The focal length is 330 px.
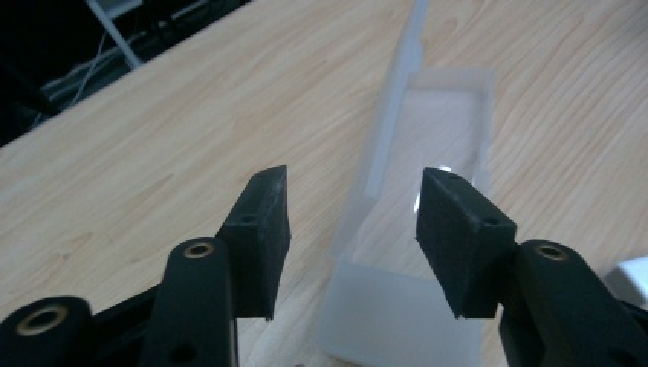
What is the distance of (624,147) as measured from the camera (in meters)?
0.203

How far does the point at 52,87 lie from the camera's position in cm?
157.4

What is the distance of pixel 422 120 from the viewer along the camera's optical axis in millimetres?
249

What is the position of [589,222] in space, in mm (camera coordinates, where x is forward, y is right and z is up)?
(181, 146, -21)

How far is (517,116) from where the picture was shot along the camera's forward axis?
0.765ft

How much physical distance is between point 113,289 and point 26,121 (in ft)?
5.193

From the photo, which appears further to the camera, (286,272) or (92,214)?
(92,214)

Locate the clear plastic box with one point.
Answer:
(413, 222)

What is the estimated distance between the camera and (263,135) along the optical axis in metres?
0.275

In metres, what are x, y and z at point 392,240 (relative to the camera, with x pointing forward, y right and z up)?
(0.198, 0.040, -0.034)

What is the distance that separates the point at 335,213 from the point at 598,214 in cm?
14.9

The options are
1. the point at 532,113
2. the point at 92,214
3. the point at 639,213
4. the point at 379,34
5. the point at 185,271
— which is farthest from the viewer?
the point at 379,34

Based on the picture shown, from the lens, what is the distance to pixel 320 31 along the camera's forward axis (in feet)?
1.161

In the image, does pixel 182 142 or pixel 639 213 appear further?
pixel 182 142

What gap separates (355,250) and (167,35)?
62.54 inches

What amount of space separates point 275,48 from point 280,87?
70mm

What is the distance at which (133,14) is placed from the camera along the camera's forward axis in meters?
1.578

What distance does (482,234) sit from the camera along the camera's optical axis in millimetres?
74
